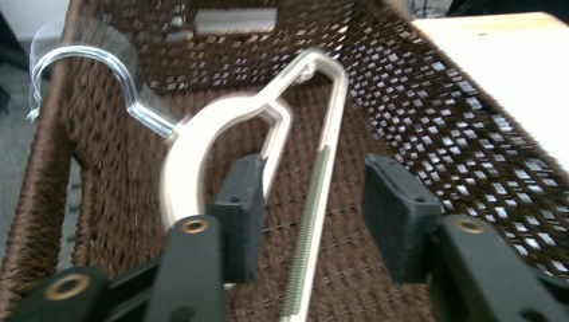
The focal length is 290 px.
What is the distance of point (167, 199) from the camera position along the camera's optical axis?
178 mm

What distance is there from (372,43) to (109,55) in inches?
9.37

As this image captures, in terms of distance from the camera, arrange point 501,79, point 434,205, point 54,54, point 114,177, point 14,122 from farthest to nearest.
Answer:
1. point 14,122
2. point 501,79
3. point 114,177
4. point 54,54
5. point 434,205

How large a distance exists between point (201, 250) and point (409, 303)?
217mm

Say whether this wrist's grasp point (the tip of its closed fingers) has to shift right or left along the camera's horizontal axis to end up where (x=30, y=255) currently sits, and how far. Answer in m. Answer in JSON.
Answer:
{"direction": "left", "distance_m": 0.107}

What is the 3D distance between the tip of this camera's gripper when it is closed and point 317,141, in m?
0.20

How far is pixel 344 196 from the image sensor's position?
272 mm

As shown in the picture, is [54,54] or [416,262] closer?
[416,262]

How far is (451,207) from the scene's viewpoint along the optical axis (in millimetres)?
238

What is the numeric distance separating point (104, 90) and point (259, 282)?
194 mm

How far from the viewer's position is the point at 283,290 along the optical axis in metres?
0.22

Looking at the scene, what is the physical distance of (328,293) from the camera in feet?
0.73

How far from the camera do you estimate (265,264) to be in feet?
0.76

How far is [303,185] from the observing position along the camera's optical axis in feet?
0.90

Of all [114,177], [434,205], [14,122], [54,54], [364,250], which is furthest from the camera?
[14,122]

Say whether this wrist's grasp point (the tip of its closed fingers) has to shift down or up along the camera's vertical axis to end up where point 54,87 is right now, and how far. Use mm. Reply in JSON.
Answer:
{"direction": "up", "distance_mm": 47}

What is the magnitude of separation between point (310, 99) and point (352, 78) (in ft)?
0.18

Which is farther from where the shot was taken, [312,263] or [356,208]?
[356,208]

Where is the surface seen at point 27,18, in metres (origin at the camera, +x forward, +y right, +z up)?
(1.018, -0.904, 0.502)

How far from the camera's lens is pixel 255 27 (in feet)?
0.98

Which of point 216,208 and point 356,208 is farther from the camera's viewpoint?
point 356,208

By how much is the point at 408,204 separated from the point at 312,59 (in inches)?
10.96

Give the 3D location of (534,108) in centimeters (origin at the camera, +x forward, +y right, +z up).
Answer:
(40.3, 34.9, 7.4)

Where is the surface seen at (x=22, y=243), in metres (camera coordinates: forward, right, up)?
(0.109, -0.100, -0.031)

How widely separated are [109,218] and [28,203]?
8.1 centimetres

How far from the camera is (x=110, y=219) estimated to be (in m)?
0.20

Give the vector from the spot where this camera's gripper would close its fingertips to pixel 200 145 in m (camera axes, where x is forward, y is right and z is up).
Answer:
(0.086, -0.067, 0.018)
